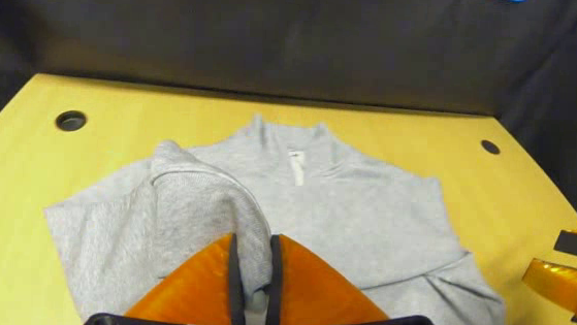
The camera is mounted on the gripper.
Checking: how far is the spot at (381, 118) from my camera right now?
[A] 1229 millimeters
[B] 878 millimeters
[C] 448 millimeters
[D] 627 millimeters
[D]
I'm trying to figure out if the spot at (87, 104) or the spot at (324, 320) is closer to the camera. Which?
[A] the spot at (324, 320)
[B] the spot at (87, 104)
[A]
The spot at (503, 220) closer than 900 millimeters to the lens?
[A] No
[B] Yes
[B]
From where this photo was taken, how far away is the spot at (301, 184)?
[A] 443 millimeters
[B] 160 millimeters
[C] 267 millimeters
[A]
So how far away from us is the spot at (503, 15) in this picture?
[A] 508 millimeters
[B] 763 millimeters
[A]
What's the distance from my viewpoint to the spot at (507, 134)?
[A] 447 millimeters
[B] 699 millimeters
[B]
